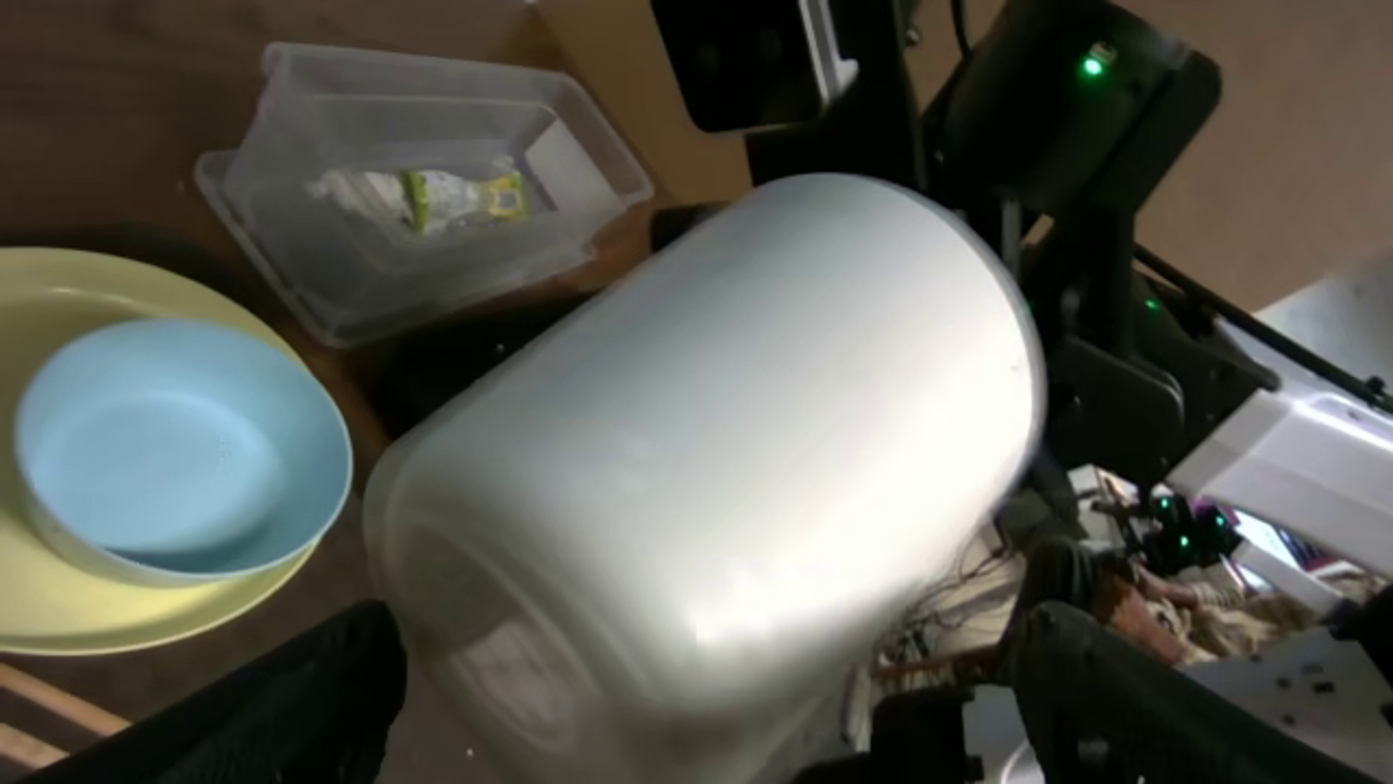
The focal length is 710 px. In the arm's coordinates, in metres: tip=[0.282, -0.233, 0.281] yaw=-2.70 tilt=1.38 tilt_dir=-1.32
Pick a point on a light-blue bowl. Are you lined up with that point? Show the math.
Light-blue bowl: pixel (177, 447)
Going straight down, the gripper lands at: (695, 642)
Gap right in the picture: about -0.063 m
Gap up in the picture: about 0.176 m
Picture right, in the arm's axes = (cos(yaw), sin(yaw)) = (cos(-2.70), sin(-2.70)) = (-0.904, -0.427)
Picture up, in the arm's axes = (-sin(yaw), cos(yaw)) = (0.427, -0.904)
Move = gap right * picture right + gap up * picture up = -0.063 * (-0.904, -0.427) + 0.176 * (0.427, -0.904) = (0.132, -0.132) m
New position = tip + move = (0.282, -0.233) + (0.132, -0.132) = (0.414, -0.365) m
Distance to move = sqrt(0.132^2 + (-0.132)^2) = 0.187 m
Lined up (within 0.02 m)? 0.187 >= 0.02, so no
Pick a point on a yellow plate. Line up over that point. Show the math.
Yellow plate: pixel (109, 284)
Going straight down, the gripper lands at: (695, 642)
Gap right in the picture: about -0.126 m
Gap up in the picture: about 0.228 m
Picture right, in the arm's axes = (cos(yaw), sin(yaw)) = (cos(-2.70), sin(-2.70)) = (-0.904, -0.427)
Picture up, in the arm's axes = (-sin(yaw), cos(yaw)) = (0.427, -0.904)
Move = gap right * picture right + gap up * picture up = -0.126 * (-0.904, -0.427) + 0.228 * (0.427, -0.904) = (0.211, -0.152) m
New position = tip + move = (0.282, -0.233) + (0.211, -0.152) = (0.493, -0.385) m
Distance to move = sqrt(0.211^2 + (-0.152)^2) = 0.260 m
Lined up before the move (within 0.02 m)? 0.260 >= 0.02, so no
